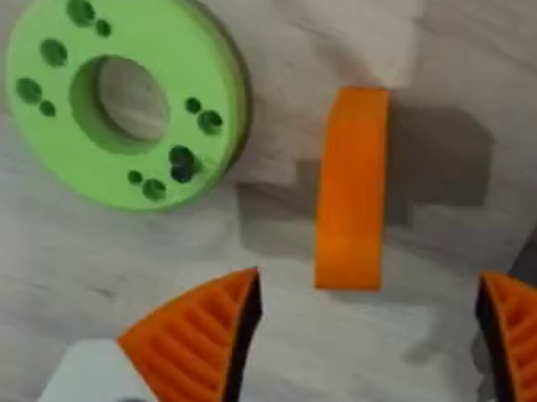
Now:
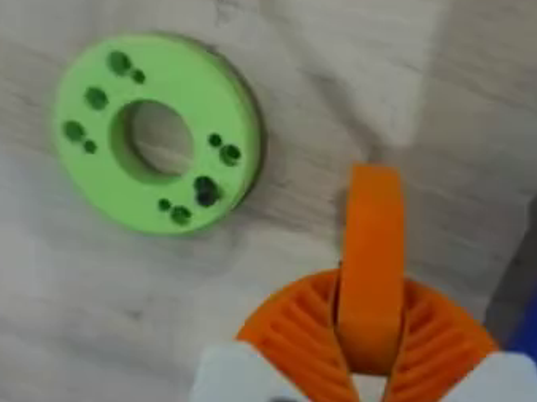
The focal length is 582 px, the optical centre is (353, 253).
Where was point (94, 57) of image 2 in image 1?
[52, 4]
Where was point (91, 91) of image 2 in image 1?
[48, 43]
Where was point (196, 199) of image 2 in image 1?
[171, 172]
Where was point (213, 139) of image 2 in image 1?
[191, 103]
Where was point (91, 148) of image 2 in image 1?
[49, 110]
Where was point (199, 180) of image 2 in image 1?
[174, 150]
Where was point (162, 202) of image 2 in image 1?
[133, 174]
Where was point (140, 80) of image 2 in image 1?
[105, 32]
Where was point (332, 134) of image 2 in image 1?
[328, 100]
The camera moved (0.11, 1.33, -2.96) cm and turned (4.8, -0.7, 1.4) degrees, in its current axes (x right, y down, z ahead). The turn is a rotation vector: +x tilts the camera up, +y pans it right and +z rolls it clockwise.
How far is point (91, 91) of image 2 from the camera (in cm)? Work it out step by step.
Match in image 1: (48, 43)
Lens distortion: small
Corrected for the turn = (48, 43) rotated by (-4.8, 0.7, -1.4) degrees = (60, 105)
Disparity in x = 60 − 91 = -31 px
Pixels from centre = 60 − 353 = -293 px
Depth = (focal length × move right − pixels from centre × move ahead) / disparity = (582 × 0.11 − (-293) × (-2.96)) / (-31) = (64.02 − 867.28) / (-31) = -803.26 / (-31) = 25.9 cm
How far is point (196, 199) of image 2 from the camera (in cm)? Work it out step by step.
Match in image 1: (171, 172)
Lens distortion: small
Corrected for the turn = (171, 172) rotated by (-4.8, 0.7, -1.4) degrees = (179, 226)
Disparity in y = 226 − 199 = 27 px
Pixels from centre = 226 − 253 = -27 px
Depth = (focal length × move down − pixels from centre × move ahead) / disparity = (582 × 1.33 − (-27) × (-2.96)) / 27 = (774.06 − 79.92) / 27 = 694.14 / 27 = 25.7 cm
